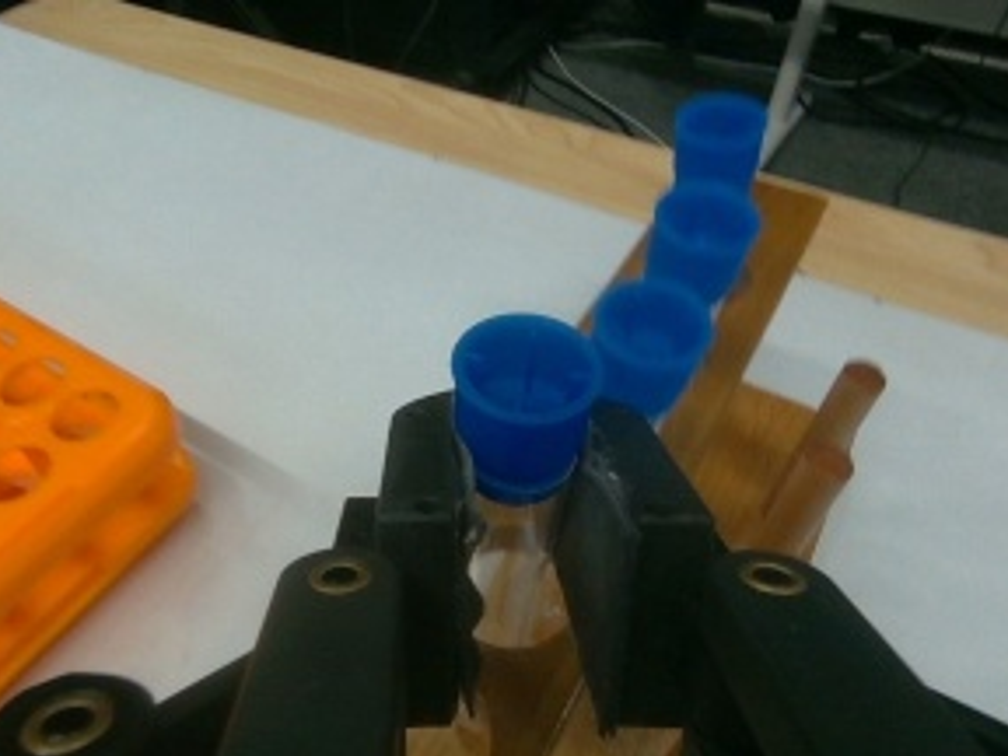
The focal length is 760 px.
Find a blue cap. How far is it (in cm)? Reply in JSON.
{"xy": [526, 372], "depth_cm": 7.6}
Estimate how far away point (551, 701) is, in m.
0.097
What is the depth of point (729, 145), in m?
0.134
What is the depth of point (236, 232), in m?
0.330
